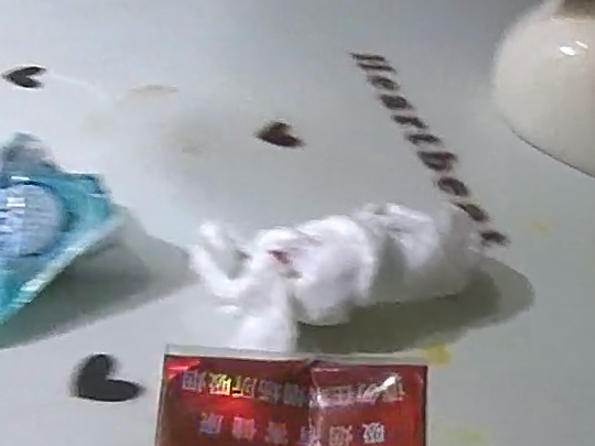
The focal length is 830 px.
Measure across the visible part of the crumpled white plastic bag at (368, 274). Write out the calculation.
True span ≈ 13.8 cm
Endpoints: (206, 292), (482, 262)
Span in pixels = √((482 − 206)² + (292 − 262)²) = 278 px
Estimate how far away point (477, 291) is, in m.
0.445
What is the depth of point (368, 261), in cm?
36.8
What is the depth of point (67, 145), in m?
0.462
